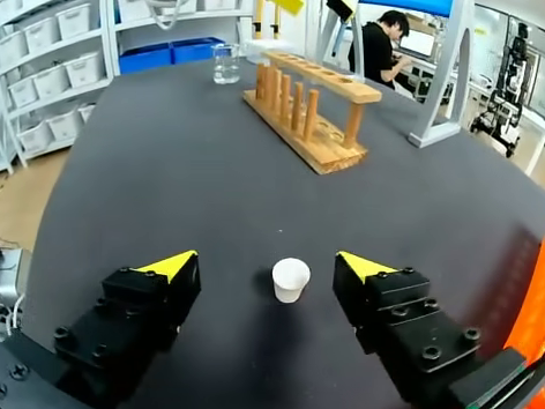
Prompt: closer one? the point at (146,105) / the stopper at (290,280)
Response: the stopper at (290,280)

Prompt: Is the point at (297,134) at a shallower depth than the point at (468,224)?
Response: no

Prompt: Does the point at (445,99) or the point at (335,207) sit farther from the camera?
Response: the point at (445,99)

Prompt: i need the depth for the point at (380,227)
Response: 19.6cm

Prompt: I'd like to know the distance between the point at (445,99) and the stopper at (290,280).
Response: 417.8cm

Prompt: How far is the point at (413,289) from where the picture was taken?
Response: 6.6cm

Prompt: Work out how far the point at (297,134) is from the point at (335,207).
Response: 11.0cm

